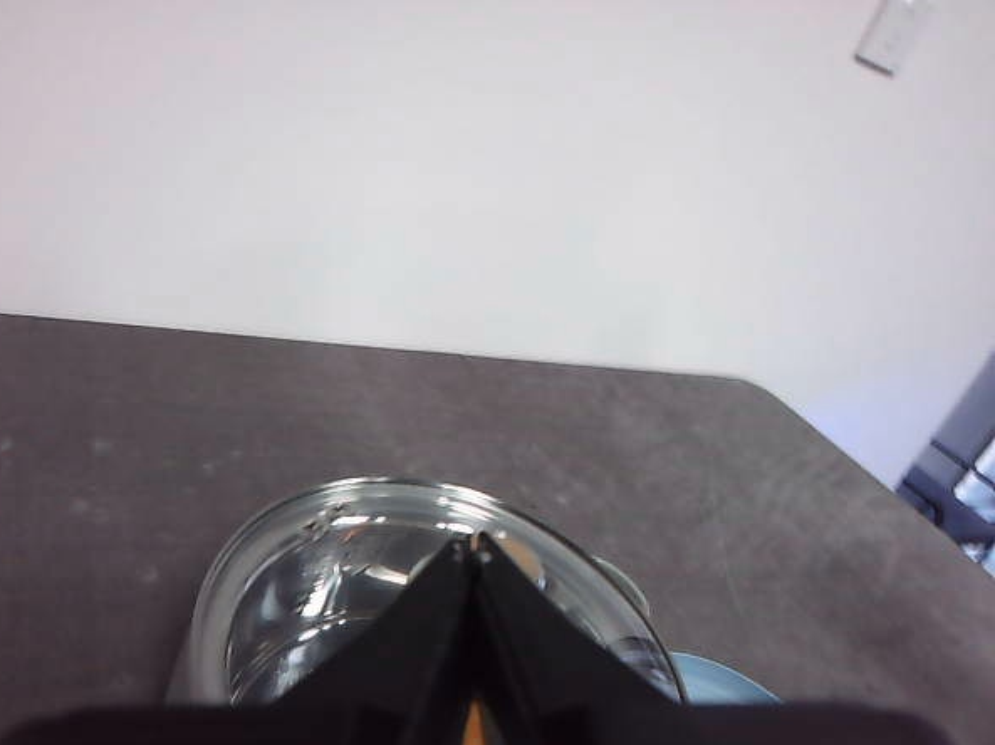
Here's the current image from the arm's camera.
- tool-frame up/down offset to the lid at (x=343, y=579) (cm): down 15
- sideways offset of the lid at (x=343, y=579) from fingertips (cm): left 7
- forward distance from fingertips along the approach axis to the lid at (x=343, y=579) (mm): 227
